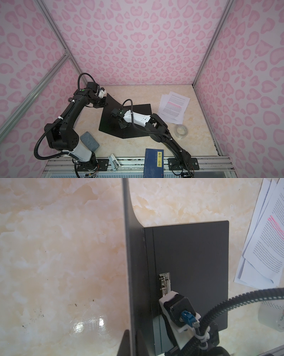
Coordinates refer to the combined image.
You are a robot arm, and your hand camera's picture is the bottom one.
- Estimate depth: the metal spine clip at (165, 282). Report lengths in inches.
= 11.4
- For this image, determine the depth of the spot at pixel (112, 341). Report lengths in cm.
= 26.9
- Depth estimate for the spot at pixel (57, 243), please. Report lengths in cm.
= 20.7
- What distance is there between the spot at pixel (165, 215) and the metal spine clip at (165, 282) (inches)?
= 5.6
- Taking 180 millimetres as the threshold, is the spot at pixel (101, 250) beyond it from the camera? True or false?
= true
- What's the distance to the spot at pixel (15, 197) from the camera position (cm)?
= 17.9
